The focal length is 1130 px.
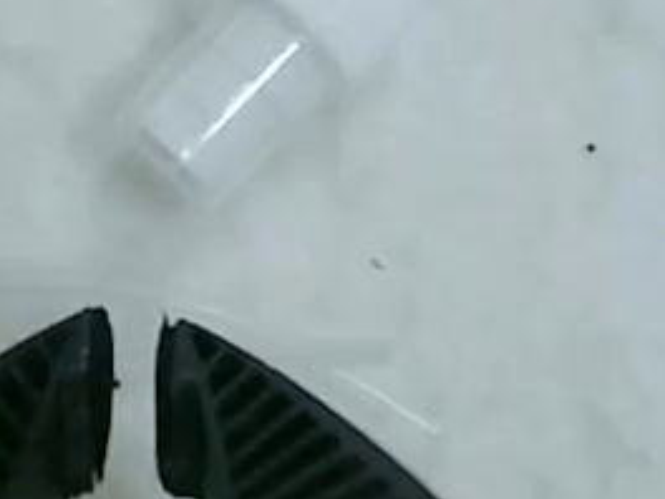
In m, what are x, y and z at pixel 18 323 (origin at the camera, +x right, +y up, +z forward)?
(-0.043, -0.010, 0.153)

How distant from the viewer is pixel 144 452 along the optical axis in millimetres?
152

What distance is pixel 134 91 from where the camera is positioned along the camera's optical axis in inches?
6.31

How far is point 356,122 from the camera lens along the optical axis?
163 mm

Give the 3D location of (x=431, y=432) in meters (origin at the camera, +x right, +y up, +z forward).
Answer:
(0.013, -0.024, 0.156)

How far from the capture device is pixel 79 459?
0.122m

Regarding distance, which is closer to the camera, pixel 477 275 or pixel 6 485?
pixel 6 485

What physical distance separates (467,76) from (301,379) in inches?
1.94

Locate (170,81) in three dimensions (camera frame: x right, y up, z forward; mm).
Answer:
(-21, 22, 147)

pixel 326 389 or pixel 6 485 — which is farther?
pixel 326 389

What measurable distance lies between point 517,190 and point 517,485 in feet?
0.130

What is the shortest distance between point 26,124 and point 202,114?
3.0cm

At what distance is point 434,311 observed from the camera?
0.159 metres

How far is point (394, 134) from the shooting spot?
0.534ft

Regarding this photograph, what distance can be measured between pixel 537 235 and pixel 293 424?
6.0cm

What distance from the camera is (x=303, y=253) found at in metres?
0.158

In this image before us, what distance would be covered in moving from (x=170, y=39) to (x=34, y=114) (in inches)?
0.89

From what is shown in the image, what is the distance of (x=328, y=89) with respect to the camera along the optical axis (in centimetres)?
15.0

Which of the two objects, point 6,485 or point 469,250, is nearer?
point 6,485

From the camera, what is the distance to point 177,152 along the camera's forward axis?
0.473ft

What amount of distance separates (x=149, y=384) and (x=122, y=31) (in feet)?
0.168
